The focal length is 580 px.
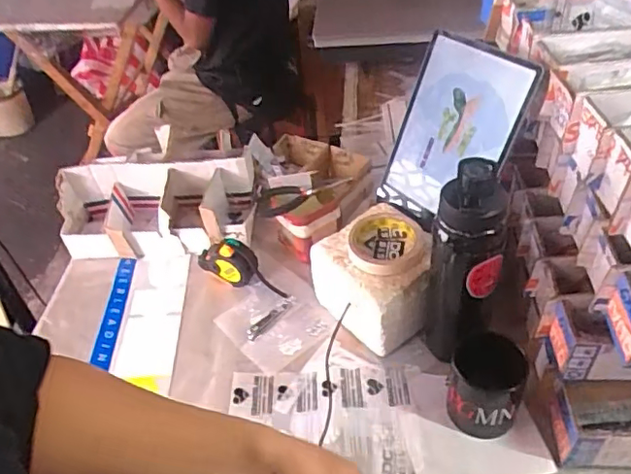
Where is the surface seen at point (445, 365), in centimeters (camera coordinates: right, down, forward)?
(16.5, 16.3, 73.2)

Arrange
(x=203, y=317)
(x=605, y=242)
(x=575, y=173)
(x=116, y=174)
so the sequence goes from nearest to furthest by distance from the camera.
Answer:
(x=605, y=242)
(x=575, y=173)
(x=203, y=317)
(x=116, y=174)

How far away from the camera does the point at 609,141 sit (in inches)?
21.55

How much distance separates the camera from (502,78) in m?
0.70

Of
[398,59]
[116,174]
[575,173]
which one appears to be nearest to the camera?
[575,173]

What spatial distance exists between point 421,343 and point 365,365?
85 mm

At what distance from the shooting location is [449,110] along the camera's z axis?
74.4cm

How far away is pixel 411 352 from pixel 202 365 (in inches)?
11.04

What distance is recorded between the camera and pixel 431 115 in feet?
2.57

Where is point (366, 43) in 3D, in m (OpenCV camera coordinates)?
(0.122, -0.464, 1.381)

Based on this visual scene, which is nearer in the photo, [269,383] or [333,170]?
[269,383]

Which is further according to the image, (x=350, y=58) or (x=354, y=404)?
(x=350, y=58)

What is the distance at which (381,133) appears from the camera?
4.046 feet

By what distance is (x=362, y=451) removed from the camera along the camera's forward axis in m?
0.67

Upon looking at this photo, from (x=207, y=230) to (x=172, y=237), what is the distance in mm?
63

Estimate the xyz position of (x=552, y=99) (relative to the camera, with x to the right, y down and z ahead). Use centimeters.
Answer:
(27.1, -15.7, 65.8)

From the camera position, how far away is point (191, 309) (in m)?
0.88

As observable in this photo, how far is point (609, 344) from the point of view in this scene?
1.862 ft

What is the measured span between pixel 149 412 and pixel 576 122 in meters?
0.50

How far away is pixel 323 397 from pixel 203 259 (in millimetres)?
288

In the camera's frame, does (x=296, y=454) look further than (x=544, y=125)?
No

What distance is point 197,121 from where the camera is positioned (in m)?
1.75

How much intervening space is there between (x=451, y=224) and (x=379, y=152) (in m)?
0.58
